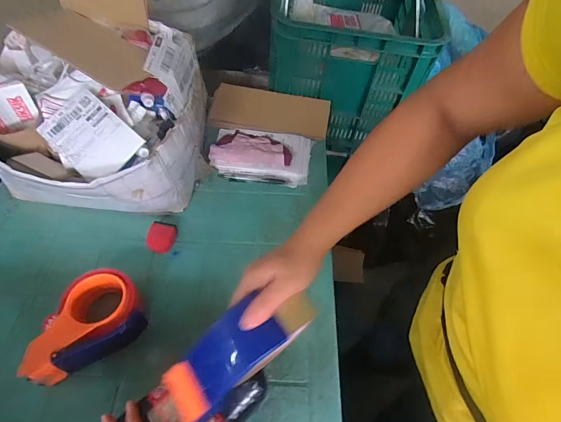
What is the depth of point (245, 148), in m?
0.679
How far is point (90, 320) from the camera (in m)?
0.455
